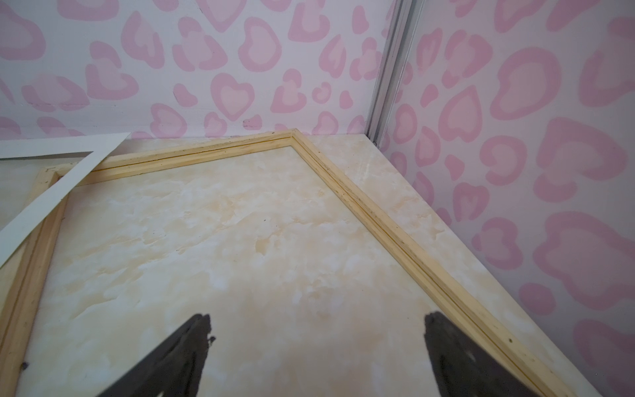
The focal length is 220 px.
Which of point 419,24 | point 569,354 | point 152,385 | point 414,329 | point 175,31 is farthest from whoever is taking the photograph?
point 419,24

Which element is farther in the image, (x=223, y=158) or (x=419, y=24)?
(x=419, y=24)

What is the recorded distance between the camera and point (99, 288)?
187mm

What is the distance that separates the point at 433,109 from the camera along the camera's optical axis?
37.3 cm

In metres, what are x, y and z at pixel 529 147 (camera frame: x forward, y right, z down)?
(0.256, 0.248, -0.057)

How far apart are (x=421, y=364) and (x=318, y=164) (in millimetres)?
261

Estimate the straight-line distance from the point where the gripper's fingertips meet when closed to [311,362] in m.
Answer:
0.096

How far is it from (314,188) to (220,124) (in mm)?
237

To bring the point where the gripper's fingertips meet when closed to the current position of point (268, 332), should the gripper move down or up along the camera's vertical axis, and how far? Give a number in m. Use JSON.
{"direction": "down", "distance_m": 0.049}

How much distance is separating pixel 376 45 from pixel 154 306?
0.490 m

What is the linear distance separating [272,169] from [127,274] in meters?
0.207

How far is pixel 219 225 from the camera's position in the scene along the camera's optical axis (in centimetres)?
25.1

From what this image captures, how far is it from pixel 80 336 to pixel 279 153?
0.977 ft

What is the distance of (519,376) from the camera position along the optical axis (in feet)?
0.551

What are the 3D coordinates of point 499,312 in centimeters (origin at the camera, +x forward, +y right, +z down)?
(21.5, 17.8, 10.2)

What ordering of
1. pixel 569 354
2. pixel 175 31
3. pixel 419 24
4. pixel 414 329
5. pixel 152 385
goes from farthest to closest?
pixel 419 24 → pixel 175 31 → pixel 569 354 → pixel 414 329 → pixel 152 385

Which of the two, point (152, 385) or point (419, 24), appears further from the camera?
point (419, 24)

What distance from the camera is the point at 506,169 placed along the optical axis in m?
0.281

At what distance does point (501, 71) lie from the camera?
0.275 meters

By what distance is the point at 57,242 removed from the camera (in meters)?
0.212

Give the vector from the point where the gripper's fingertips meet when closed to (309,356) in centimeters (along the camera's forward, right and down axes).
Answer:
(7.5, -0.3, 6.1)

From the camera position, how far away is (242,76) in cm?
38.7

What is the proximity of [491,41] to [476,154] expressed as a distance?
13.3cm

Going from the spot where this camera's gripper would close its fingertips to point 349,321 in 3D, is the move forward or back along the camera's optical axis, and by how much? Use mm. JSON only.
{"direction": "forward", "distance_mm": 97}

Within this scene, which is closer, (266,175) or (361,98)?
(266,175)

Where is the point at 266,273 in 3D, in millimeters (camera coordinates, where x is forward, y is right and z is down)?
(214, -47, 67)

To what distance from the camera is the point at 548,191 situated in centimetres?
24.5
